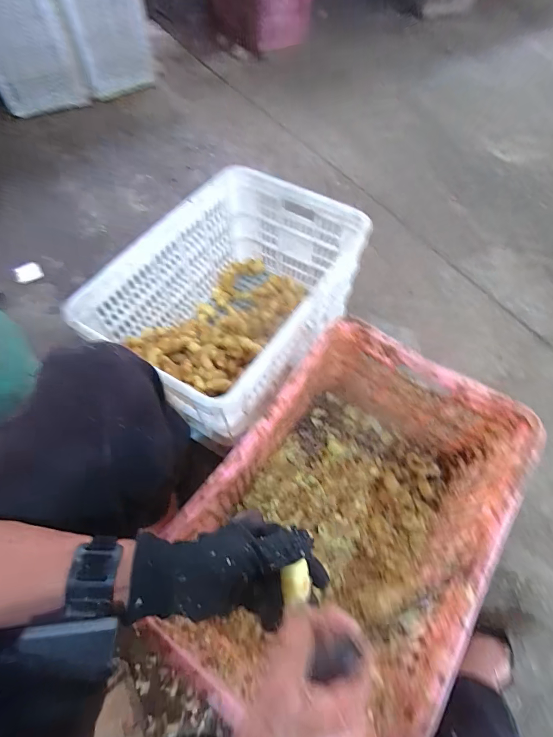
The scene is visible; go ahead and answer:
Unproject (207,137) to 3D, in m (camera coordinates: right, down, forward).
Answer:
(-0.255, -0.859, 1.348)

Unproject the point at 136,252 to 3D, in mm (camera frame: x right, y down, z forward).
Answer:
(-264, -220, 687)

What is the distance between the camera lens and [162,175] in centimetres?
119.8

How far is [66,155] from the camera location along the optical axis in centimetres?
135.2

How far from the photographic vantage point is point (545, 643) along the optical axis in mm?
603

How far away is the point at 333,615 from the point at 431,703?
0.664ft

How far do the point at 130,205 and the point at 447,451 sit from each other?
1.188m

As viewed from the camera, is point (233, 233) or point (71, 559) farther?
point (233, 233)

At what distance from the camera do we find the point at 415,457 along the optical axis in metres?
0.754

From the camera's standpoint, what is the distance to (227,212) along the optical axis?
87.1 cm

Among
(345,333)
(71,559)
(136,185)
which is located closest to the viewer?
(71,559)

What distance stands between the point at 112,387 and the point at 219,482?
0.673ft

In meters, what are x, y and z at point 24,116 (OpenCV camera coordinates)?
(-0.984, -0.982, 1.418)

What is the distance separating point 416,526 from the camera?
66.6 centimetres

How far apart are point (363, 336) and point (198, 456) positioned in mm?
501

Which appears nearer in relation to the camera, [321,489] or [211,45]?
[321,489]

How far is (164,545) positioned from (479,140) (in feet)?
5.568

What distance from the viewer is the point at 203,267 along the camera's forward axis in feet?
2.954

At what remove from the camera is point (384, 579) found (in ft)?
1.883

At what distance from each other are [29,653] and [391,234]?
1.172 m

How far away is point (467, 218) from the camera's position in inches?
44.76

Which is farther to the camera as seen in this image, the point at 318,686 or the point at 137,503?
the point at 137,503

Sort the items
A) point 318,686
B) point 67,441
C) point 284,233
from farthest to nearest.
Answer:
point 284,233 > point 67,441 > point 318,686
